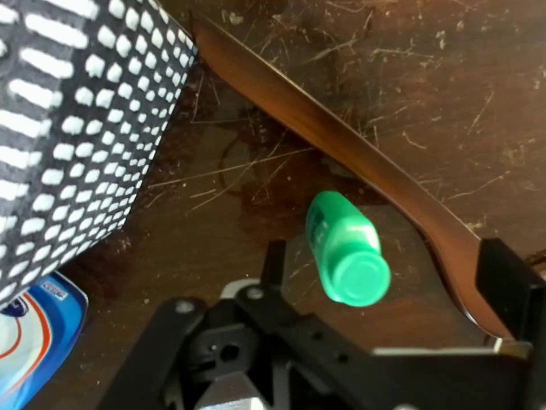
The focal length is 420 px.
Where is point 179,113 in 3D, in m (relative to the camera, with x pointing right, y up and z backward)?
(-0.052, 0.051, -0.238)

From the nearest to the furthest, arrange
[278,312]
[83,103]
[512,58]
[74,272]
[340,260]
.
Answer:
1. [278,312]
2. [83,103]
3. [340,260]
4. [512,58]
5. [74,272]

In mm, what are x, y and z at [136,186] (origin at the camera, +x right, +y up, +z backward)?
(-74, 10, -235)

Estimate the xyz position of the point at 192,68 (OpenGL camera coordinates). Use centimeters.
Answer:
(-4.3, 7.5, -23.2)

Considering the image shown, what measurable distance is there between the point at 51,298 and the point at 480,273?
200mm

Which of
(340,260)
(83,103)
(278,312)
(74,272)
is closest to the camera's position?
(278,312)

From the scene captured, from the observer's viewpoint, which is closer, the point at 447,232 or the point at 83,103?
the point at 83,103

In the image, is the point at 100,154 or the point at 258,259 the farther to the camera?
the point at 258,259

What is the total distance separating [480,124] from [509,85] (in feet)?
0.089

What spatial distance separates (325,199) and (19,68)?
154 mm

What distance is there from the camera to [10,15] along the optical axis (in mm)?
105

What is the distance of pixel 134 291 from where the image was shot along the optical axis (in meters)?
0.260

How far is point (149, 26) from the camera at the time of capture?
0.150 meters

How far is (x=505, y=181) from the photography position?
0.808 ft

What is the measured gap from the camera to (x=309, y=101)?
227 millimetres

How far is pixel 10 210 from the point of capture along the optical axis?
0.117 meters

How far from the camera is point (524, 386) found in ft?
0.249

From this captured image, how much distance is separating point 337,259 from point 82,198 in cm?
9.7

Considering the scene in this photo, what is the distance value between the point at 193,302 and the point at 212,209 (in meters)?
0.138

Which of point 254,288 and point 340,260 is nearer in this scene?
point 254,288

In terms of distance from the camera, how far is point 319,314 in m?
0.265

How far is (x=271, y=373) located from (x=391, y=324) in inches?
7.15

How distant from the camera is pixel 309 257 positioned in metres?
0.256
